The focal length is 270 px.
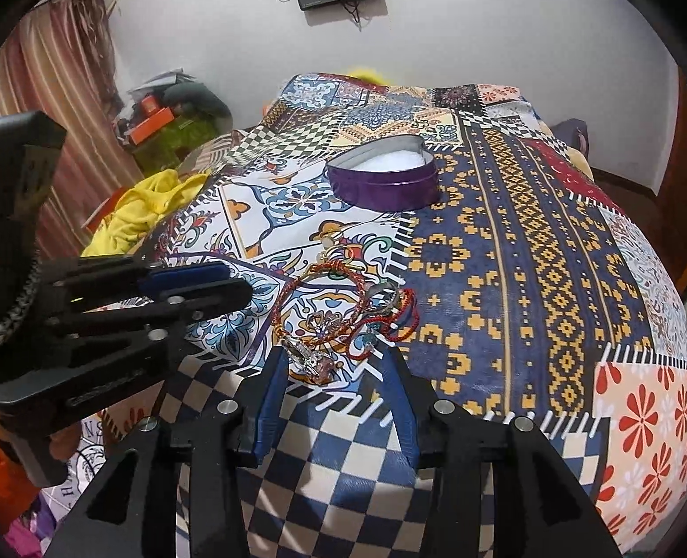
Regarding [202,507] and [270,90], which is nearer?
[202,507]

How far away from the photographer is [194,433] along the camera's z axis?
0.061 m

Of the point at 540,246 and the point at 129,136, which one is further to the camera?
the point at 129,136

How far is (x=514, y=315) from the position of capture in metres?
0.124

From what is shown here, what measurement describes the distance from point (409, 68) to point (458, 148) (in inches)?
48.72

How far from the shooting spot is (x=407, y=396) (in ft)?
0.268

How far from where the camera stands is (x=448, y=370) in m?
0.117

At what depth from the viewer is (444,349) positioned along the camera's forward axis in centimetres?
12.6

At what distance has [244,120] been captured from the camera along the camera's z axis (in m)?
1.493

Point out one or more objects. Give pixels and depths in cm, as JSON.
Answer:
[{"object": "purple heart-shaped tin", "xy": [384, 181], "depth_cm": 19.7}, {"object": "patchwork bedspread", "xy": [540, 259], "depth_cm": 14.0}]

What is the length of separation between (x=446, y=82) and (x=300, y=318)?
1482 mm

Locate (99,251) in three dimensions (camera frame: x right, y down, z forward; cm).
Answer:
(-59.5, -7.5, 47.1)

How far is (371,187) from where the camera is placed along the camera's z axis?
207 millimetres

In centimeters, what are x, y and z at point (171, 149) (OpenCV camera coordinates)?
(-98.7, -76.5, 124.0)

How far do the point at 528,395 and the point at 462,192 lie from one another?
16.9 cm

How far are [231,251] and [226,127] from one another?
1.833 metres

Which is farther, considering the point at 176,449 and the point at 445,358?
the point at 445,358

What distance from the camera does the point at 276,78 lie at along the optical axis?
1.240 meters
